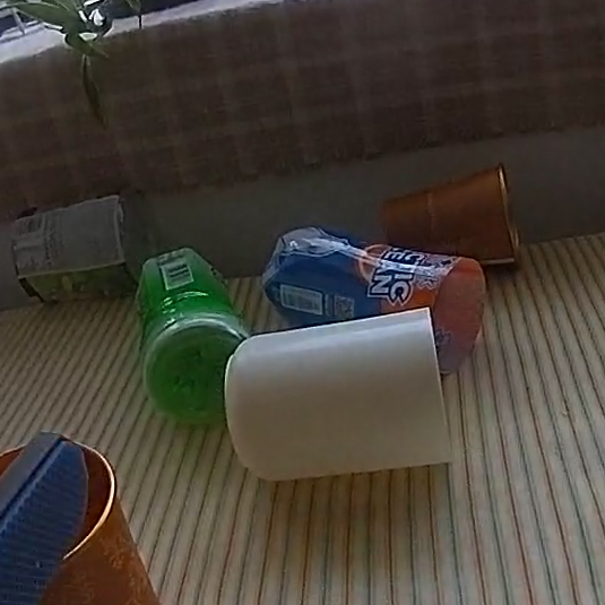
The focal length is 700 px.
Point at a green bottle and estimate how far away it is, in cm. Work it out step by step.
Location: (196, 330)
Endpoints: (143, 339), (248, 333)
Size in the image = √((248 - 143)² + (339 - 333)²) = 105 px
Actual size ≈ 5.6 cm
Distance = focal length × actual size / size in the image = 700 × 5.6 / 105 = 37.3 cm
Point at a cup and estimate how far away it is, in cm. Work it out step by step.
Location: (460, 218)
Endpoints: (387, 240), (510, 214)
Size in the image = √((510 - 387)² + (240 - 214)²) = 126 px
Actual size ≈ 8.4 cm
Distance = focal length × actual size / size in the image = 700 × 8.4 / 126 = 46.7 cm
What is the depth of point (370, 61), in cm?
50.7
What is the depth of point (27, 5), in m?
0.448
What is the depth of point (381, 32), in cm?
49.8
